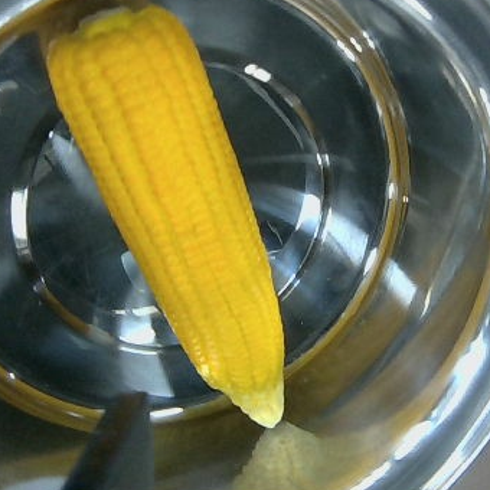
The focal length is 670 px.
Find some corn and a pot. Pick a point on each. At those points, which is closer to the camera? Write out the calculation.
Corn: at (127, 75), depth ≈ 20.6 cm
Pot: at (384, 97), depth ≈ 28.6 cm
Compare the depths: 20.6 < 28.6
Closer to the camera: corn
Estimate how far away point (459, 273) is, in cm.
26.6
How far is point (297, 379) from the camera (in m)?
0.304
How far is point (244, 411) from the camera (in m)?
0.276
